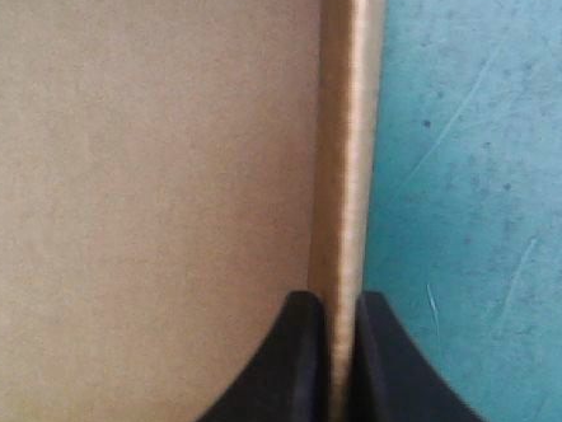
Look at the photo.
Check whether the surface at 289,1 lies at a greater depth than the surface at 102,352. (Y/N)
N

In three-dimensional space, how far apart are the surface at 490,1 and the surface at 289,1 in centimetres?
5.8 centimeters

Can you estimate how far the surface at 471,370 is from the surface at 99,120 in centimetres?
13.7 centimeters

Tell me if the surface at 130,42 is beyond 40 centimeters from the camera. (Y/N)
N

What distance separates the surface at 214,34 from the camera in centimetres?
18.1 centimeters

How much distance separates the camera from the surface at 490,1 in centimetres?
17.6 centimeters

For this image, is the surface at 471,370 less than 50 centimeters away from the camera? (Y/N)
Y

I'd like the distance from the camera to the surface at 99,120. In centimetres, please.
19.0 centimeters

